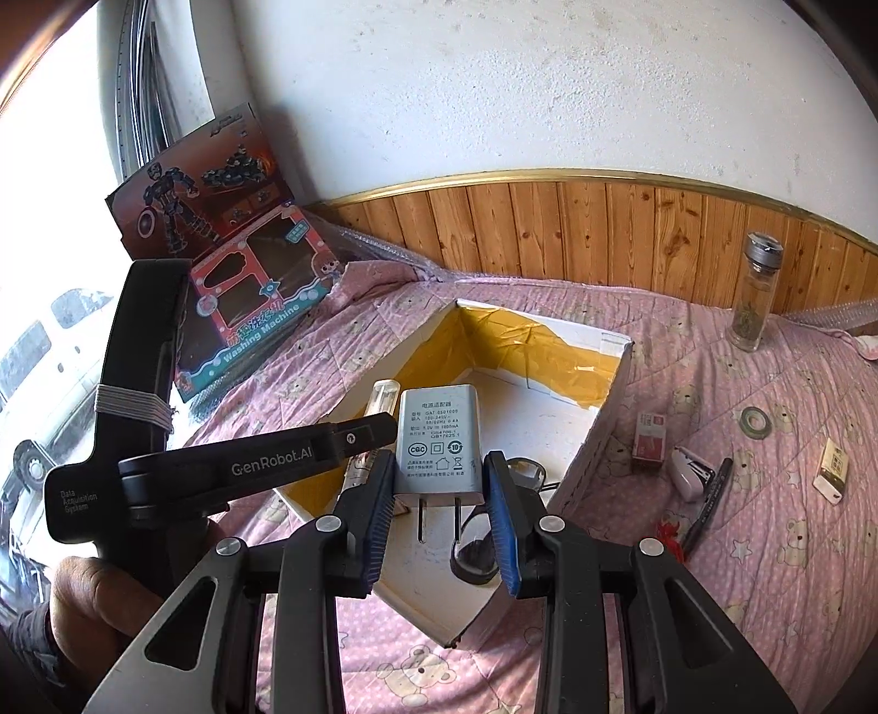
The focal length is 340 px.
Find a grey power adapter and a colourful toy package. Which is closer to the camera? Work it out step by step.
Grey power adapter: pixel (437, 445), depth ≈ 11.5 cm
Colourful toy package: pixel (212, 201), depth ≈ 61.8 cm
Depths: 11.5 < 61.8
Answer: grey power adapter
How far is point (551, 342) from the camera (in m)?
0.367
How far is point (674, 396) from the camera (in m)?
0.364
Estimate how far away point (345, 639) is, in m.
0.240
